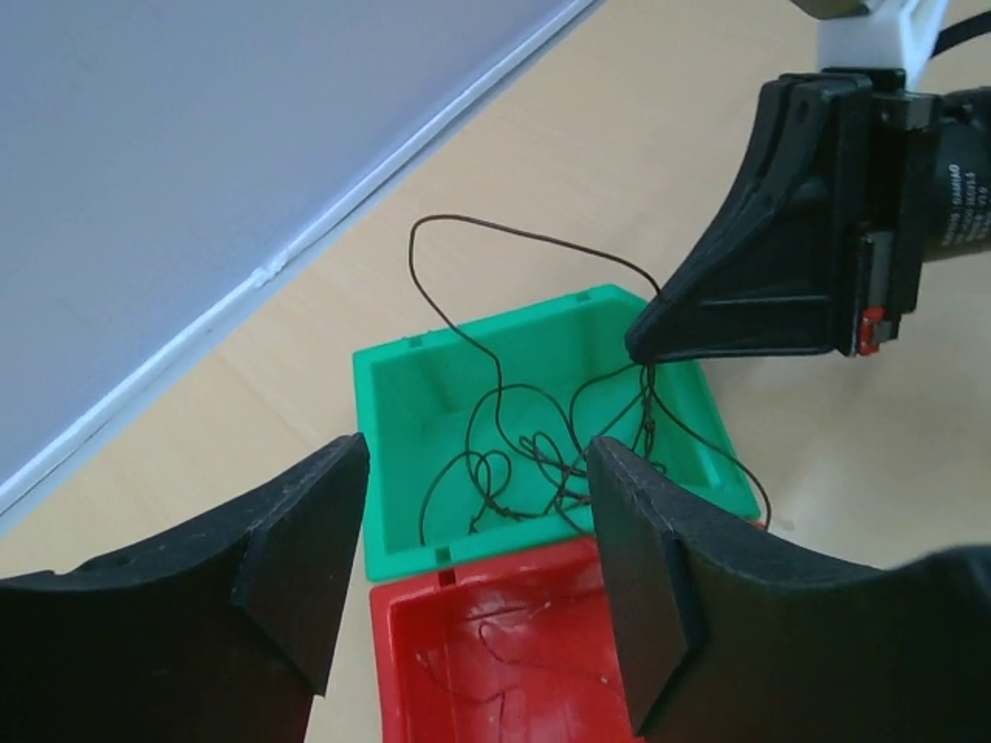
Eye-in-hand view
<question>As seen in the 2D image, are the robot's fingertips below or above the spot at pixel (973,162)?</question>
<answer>below</answer>
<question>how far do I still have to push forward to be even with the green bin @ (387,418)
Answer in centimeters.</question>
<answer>10.1 centimeters</answer>
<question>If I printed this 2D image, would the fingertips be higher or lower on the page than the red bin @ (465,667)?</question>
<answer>higher</answer>
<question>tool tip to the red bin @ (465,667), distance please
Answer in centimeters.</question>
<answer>19.4 centimeters</answer>
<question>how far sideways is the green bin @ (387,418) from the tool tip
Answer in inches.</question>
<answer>left: 2.0 inches</answer>
